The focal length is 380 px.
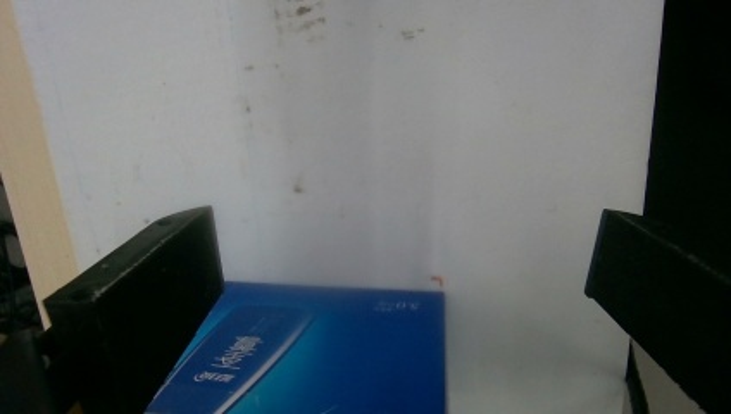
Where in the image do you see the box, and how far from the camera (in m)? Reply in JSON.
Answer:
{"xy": [319, 354], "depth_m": 0.226}

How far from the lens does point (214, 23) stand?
0.294 metres

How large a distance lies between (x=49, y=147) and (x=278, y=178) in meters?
0.232

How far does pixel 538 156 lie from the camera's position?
0.269 meters

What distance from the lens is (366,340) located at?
0.240 m

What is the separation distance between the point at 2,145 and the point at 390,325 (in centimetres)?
41.0

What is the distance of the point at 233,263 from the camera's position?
33.9 cm

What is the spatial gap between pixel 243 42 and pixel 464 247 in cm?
23.7

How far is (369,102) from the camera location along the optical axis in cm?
28.4

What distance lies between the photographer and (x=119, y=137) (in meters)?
0.333

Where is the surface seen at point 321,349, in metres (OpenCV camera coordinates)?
(-0.027, 0.088, 0.231)

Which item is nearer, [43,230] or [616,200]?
[616,200]

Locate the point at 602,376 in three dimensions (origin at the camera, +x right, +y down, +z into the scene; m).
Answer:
(0.189, 0.135, 0.296)

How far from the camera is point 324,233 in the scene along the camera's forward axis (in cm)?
31.5

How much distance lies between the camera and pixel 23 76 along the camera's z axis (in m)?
0.339

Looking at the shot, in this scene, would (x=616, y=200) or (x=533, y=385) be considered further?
(x=533, y=385)

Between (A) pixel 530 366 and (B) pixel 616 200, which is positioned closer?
(B) pixel 616 200

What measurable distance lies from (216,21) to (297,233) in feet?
0.594
